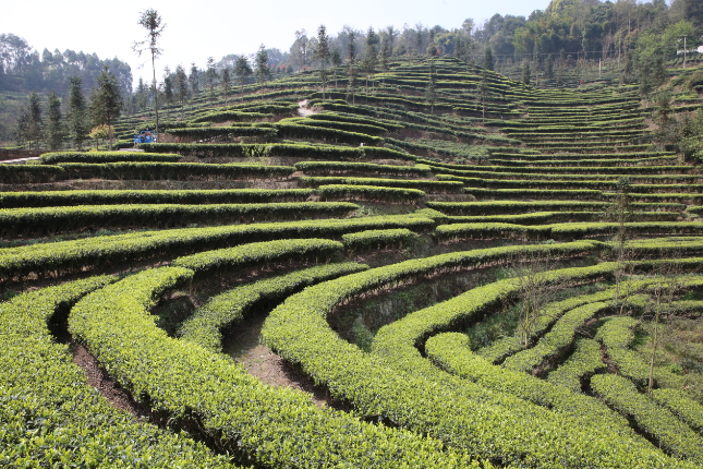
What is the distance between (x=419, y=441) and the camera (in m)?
6.41

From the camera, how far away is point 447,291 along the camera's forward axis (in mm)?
21234

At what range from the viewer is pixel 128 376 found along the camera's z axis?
304 inches

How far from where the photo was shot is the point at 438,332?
15484 millimetres

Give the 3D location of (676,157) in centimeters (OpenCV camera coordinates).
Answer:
(3958, -936, 4441)

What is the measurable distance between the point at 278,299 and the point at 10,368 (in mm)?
9454

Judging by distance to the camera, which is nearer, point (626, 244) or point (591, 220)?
point (626, 244)

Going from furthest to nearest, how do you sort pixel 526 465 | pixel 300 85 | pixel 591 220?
pixel 300 85 → pixel 591 220 → pixel 526 465

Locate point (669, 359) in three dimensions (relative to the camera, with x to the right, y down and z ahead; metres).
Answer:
(15.15, 5.94, 17.34)

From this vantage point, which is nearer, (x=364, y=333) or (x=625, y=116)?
(x=364, y=333)

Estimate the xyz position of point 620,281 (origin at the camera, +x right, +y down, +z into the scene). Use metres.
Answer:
(17.60, 3.10, 23.83)

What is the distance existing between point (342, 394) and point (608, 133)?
6160 cm

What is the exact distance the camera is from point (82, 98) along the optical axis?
55906 mm

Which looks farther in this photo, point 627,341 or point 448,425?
point 627,341

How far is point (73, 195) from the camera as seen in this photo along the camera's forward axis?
730 inches

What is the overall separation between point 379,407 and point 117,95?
46035 millimetres

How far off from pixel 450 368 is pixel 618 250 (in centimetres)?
2267

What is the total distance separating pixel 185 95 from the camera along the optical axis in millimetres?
79875

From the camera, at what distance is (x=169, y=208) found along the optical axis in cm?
1958

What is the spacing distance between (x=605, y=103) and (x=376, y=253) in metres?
70.4

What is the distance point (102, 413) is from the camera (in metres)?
5.95

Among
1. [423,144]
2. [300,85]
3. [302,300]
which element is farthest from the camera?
[300,85]

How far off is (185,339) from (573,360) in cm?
1584
